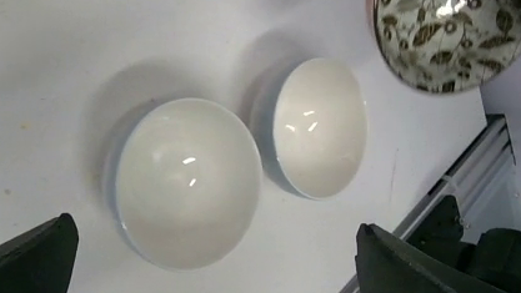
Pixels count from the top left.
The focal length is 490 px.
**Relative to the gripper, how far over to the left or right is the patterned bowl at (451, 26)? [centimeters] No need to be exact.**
Right: 14 cm

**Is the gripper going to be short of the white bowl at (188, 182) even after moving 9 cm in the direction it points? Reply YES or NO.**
YES

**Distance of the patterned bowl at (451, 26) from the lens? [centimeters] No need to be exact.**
32 cm

